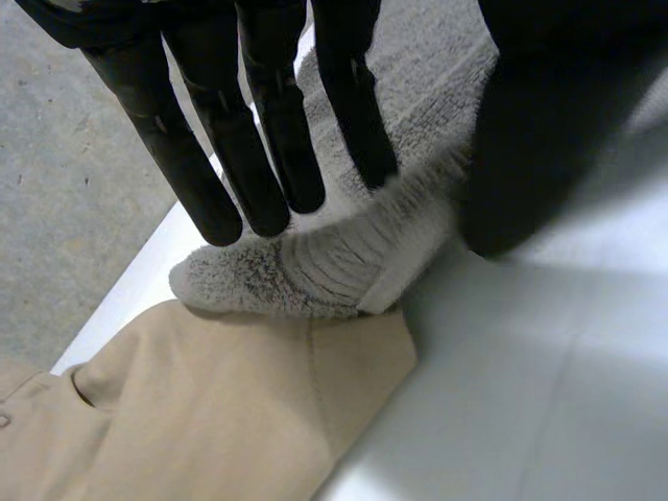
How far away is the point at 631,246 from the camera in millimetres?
120

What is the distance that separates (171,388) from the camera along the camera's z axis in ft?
0.536

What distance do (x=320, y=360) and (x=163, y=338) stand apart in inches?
3.57

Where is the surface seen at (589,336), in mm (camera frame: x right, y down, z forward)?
(70, 23, 111)

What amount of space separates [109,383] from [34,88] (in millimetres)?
438

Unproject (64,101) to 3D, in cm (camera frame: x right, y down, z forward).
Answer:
(-32.2, -18.1, 48.3)

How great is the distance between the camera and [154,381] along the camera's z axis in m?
0.170

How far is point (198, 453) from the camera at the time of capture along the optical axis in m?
0.138

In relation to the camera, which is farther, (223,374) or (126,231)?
(126,231)

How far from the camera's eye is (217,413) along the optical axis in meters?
0.143

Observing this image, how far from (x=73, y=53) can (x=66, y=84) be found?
0.126ft

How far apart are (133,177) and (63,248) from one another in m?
0.121

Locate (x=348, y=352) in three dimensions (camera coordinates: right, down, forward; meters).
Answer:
(0.004, 0.032, 0.134)

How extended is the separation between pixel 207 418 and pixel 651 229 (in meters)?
0.156

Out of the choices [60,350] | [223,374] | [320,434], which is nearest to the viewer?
[320,434]

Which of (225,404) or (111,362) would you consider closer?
(225,404)

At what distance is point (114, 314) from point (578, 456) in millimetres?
479

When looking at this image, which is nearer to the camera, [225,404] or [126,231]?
[225,404]

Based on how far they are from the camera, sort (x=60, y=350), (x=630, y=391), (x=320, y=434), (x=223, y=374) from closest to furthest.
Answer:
1. (x=630, y=391)
2. (x=320, y=434)
3. (x=223, y=374)
4. (x=60, y=350)

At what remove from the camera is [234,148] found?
12.4 cm

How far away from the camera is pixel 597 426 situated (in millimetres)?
98

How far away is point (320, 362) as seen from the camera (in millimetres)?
133

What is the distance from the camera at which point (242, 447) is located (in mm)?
131
